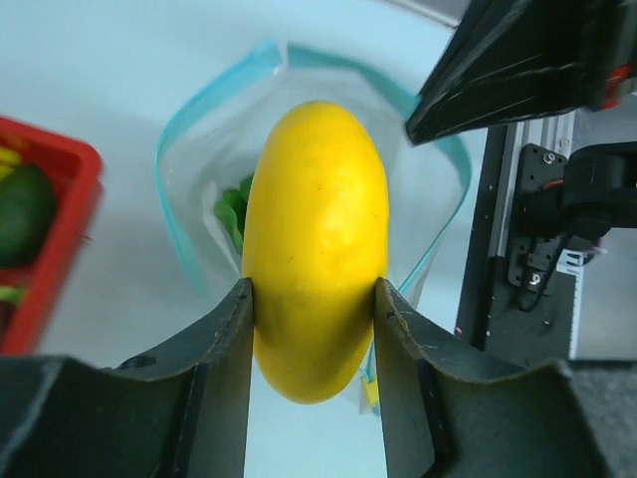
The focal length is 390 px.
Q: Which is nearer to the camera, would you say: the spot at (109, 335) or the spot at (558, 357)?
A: The nearer one is the spot at (109, 335).
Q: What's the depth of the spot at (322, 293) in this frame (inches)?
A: Around 5.2 in.
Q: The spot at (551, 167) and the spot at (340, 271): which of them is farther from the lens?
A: The spot at (551, 167).
